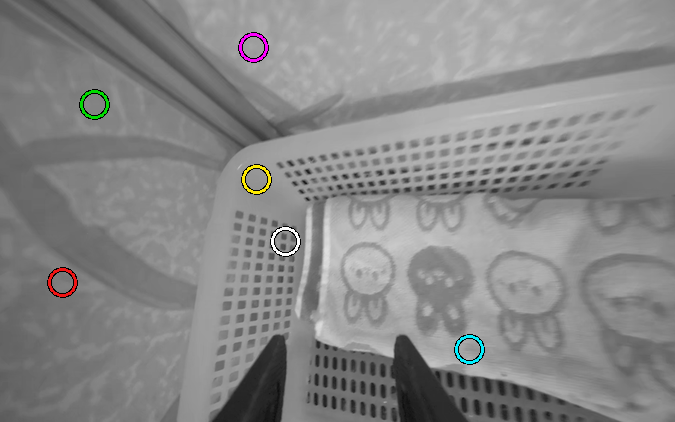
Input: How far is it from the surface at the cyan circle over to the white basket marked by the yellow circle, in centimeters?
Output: 21.6cm
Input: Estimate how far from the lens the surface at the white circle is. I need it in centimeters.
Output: 26.8cm
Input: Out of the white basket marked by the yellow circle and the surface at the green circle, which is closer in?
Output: the surface at the green circle
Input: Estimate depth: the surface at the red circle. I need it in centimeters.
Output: 15.1cm
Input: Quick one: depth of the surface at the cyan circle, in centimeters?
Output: 18.6cm
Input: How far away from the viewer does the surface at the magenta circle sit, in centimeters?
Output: 18.0cm
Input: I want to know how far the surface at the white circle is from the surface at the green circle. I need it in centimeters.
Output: 17.4cm
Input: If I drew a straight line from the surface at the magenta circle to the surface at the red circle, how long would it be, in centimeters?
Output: 18.4cm
